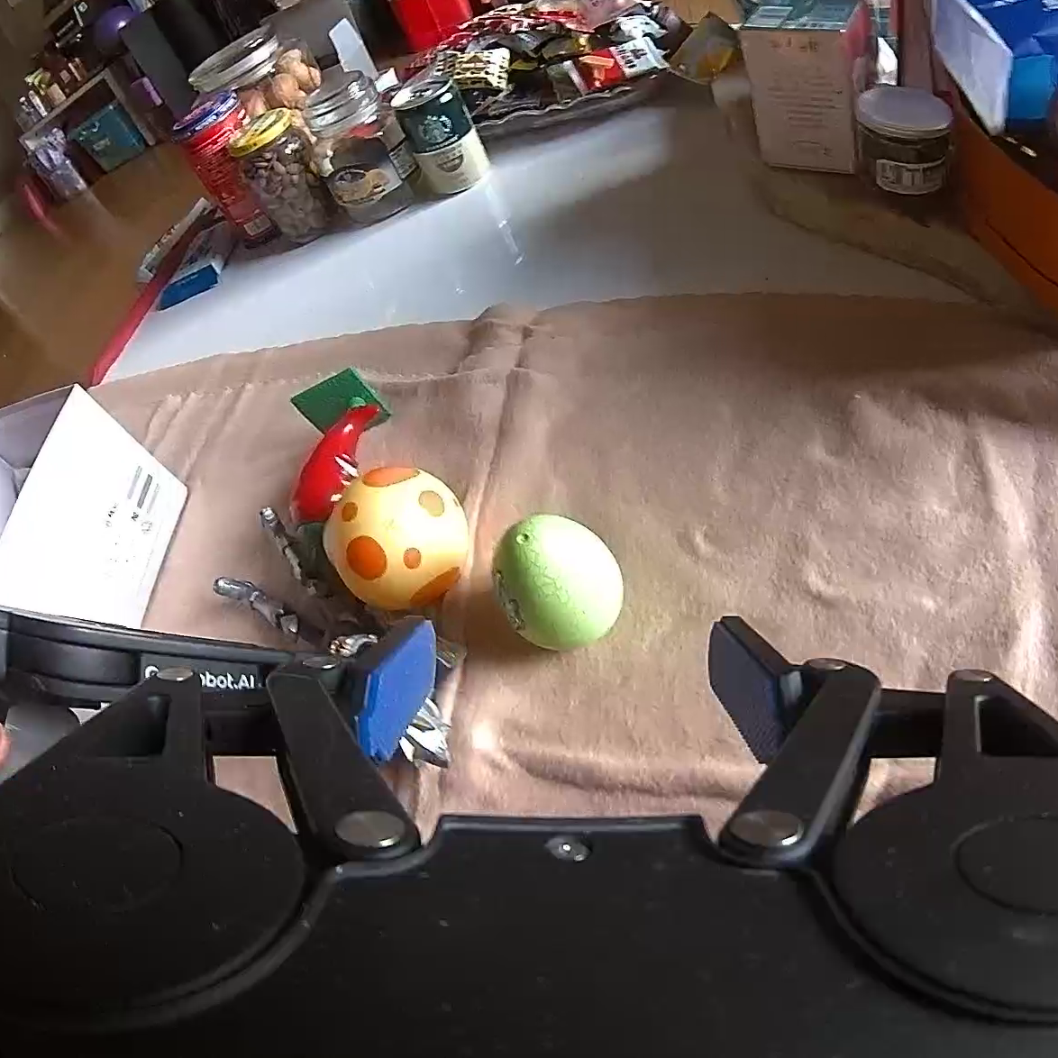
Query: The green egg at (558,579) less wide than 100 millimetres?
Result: Yep
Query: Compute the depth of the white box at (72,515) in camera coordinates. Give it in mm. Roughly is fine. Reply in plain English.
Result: The photo places the white box at (72,515) at a depth of 305 millimetres.
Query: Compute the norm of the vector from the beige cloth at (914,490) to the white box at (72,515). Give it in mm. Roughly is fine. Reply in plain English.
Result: The segment joining the beige cloth at (914,490) and the white box at (72,515) has a length of 434 millimetres.
